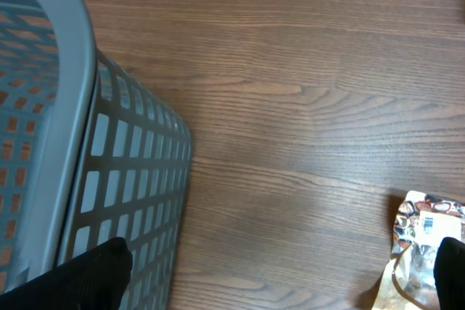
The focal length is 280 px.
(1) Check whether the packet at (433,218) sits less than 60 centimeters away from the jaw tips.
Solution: yes
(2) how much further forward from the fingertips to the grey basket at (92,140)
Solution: 7.9 centimeters
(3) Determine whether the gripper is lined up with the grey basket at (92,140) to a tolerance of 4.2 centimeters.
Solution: no
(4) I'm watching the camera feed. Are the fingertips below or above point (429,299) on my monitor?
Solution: above
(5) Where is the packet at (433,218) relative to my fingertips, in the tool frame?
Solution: right: 20.8 centimeters; down: 15.2 centimeters; forward: 20.9 centimeters
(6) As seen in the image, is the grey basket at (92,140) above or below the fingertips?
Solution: above
